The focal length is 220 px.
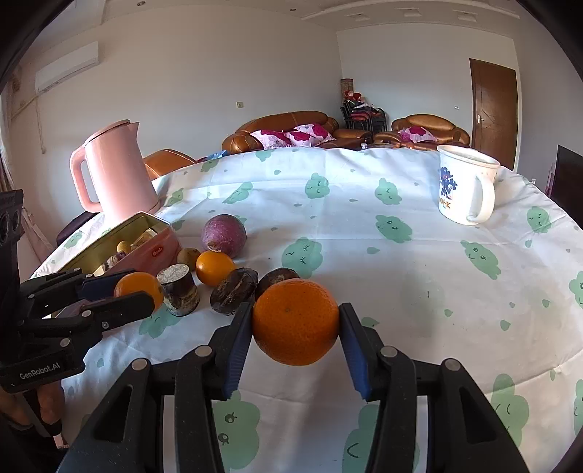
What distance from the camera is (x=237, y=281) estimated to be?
16.8 cm

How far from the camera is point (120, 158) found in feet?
1.053

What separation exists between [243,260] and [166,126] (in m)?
2.604

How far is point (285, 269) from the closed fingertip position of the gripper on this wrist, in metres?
0.058

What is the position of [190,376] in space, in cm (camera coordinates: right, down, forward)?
(-3.5, 4.3, 6.2)

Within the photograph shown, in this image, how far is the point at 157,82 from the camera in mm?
1599

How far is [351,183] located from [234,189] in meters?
0.224

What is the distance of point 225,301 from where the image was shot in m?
0.159

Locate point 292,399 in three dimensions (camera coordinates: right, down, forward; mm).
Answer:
(-1, 93, 117)

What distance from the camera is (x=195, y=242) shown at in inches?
11.39

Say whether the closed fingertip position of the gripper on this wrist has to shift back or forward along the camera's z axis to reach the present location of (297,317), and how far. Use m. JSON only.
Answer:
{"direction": "back", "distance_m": 0.028}

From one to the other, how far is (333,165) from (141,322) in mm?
380

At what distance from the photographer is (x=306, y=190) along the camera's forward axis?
15.02 inches

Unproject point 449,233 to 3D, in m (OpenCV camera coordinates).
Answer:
(0.198, -0.023, 0.234)

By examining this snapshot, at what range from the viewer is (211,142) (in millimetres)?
2412

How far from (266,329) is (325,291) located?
0.036 m

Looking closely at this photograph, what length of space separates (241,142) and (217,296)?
2593 mm

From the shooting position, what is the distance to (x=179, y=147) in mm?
2155

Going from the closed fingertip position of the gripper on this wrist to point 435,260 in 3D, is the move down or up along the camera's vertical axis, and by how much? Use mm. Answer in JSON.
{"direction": "up", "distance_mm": 27}

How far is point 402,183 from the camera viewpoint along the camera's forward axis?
338mm

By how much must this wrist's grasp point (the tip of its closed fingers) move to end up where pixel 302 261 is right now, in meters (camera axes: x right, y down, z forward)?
(0.007, -0.025, 0.099)

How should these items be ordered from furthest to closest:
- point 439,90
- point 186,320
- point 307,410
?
point 439,90
point 186,320
point 307,410

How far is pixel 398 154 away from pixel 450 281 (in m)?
0.279

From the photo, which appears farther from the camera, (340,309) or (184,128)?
(184,128)

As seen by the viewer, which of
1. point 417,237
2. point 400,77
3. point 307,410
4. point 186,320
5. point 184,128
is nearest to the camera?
point 307,410

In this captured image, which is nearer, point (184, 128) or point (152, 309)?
point (152, 309)

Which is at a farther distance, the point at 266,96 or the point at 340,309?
the point at 266,96
